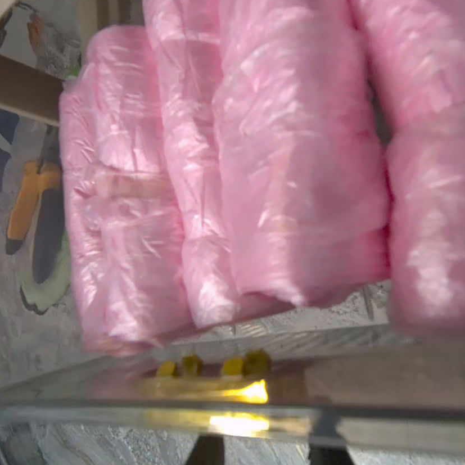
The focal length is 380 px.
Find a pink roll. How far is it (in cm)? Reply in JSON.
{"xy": [300, 148], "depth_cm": 8.1}
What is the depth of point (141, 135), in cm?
11.7
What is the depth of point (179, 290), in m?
0.11
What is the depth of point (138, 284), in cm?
11.2
